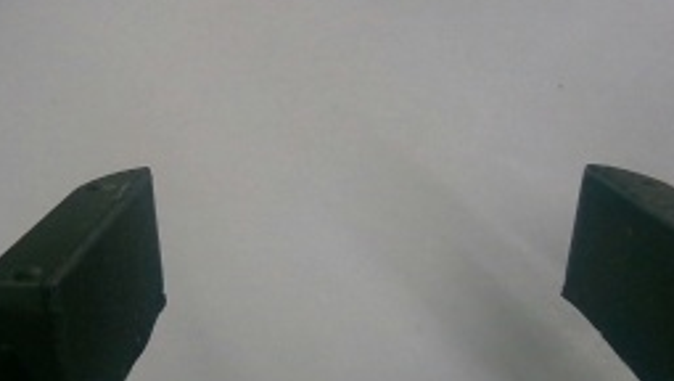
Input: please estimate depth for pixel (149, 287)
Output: 3.8 inches
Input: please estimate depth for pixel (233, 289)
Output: 6.8 inches
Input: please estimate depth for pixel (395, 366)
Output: 5.7 inches
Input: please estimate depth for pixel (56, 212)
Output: 3.4 inches
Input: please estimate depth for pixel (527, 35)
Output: 7.1 inches
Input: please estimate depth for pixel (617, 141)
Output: 6.1 inches
